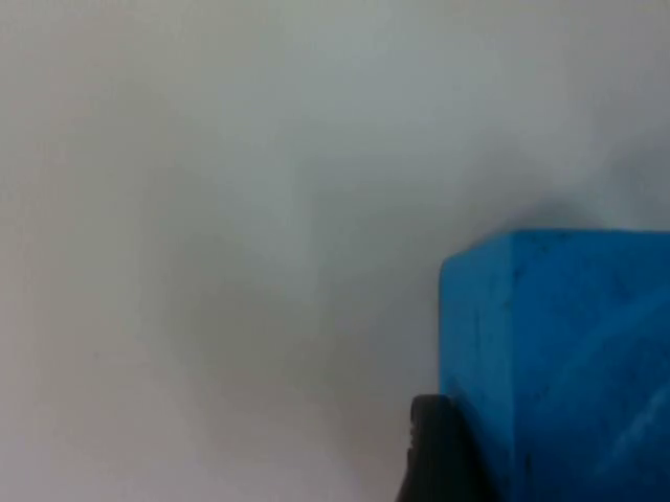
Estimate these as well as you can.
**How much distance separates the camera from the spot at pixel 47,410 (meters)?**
Close to 0.131m.

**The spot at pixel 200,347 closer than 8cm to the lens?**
no

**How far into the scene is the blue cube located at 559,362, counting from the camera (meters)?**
It's roughly 0.086m from the lens.

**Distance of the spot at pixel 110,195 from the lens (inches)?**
5.3in, roughly.

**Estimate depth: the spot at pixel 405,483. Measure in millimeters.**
It's roughly 83mm from the lens.

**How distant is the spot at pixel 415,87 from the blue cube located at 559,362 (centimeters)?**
Somewhere around 7.9cm.

